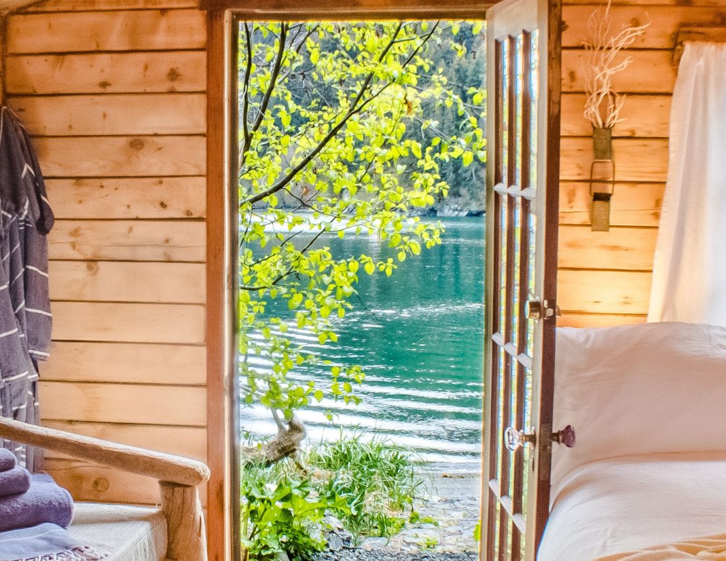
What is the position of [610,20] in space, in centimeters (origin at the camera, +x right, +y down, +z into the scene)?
(74, -77, 418)

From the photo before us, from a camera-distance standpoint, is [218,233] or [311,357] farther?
[311,357]

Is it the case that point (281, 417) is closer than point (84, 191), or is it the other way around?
point (84, 191)

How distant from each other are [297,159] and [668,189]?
103 inches

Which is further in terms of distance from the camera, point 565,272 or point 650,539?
point 565,272

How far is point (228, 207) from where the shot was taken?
4326 millimetres

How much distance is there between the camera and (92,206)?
437 cm

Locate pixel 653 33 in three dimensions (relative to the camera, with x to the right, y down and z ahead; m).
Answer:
(0.87, -0.74, 4.19)

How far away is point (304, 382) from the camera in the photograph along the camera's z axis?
22.9ft

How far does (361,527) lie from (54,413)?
2.09 metres

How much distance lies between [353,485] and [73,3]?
2923 millimetres

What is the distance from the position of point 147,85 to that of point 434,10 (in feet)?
3.03

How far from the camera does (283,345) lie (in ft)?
20.5

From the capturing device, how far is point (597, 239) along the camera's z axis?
4.22 metres

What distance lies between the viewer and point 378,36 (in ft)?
20.4

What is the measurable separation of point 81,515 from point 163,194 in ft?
3.99

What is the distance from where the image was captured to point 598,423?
370 cm

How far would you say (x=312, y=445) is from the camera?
7.03m

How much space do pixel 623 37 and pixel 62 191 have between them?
181 cm

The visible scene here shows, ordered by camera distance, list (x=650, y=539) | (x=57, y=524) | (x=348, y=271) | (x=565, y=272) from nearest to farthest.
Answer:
(x=650, y=539) < (x=57, y=524) < (x=565, y=272) < (x=348, y=271)

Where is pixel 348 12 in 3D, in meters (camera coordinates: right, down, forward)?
(-0.05, -0.82, 4.23)

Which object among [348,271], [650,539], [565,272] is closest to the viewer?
[650,539]

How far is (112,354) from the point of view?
4.39 meters
